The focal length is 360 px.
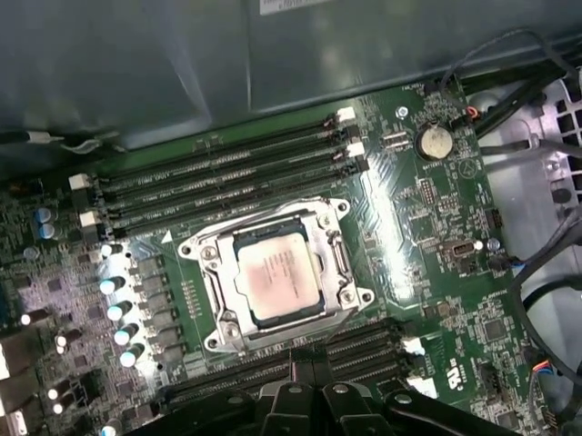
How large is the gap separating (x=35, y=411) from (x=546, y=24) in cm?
34.2

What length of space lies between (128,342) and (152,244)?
0.057 meters

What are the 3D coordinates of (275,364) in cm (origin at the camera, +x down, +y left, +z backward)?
(8.3, 0.8, -20.8)

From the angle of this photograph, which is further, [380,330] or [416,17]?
[380,330]

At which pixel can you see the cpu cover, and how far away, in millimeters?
(329, 262), 208 millimeters

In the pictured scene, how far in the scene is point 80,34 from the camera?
0.101 m

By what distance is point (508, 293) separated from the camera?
0.227m

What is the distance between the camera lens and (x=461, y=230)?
0.735 ft

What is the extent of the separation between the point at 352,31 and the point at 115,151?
0.465 feet

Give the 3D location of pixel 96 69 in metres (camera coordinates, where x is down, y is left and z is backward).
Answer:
(-0.052, 0.065, -0.121)

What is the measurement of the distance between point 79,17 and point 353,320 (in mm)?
190

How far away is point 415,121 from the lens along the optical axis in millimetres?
222

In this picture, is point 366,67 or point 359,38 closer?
point 359,38

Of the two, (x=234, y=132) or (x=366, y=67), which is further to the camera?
(x=234, y=132)

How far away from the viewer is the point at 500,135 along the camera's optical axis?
246 mm

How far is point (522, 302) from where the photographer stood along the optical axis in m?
0.218

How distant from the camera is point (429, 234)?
0.728 feet

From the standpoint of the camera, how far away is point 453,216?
0.224 meters
